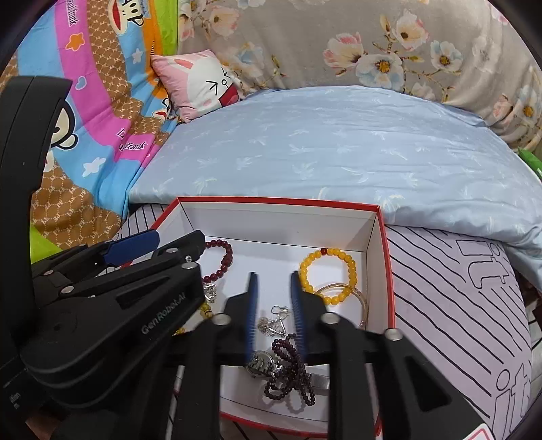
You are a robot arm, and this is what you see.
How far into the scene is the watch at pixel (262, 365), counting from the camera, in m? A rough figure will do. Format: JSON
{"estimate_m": 0.14}
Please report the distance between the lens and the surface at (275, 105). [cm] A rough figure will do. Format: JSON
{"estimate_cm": 66}
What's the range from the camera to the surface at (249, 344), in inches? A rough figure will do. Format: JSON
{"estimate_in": 3}
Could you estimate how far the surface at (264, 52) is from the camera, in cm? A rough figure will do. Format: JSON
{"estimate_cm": 70}
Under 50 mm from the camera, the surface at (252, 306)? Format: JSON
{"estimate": false}
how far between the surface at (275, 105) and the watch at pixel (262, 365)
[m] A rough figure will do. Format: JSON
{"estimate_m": 0.76}
